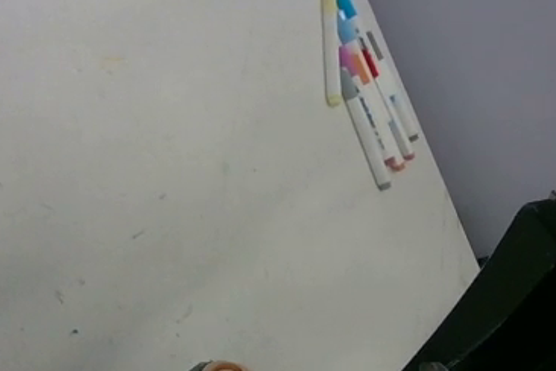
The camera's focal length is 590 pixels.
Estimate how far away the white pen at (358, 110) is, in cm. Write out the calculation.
Physical size ~ 12.1 cm
Endpoints: (342, 69), (388, 188)
Size in the image = sqrt((388 - 342)**2 + (188 - 69)**2) = 128 px
Distance from the camera = focal length * physical size / size in the image = 590 * 12.1 / 128 = 55.8 cm
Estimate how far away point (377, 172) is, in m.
0.582
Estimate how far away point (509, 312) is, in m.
0.171
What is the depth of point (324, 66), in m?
0.545
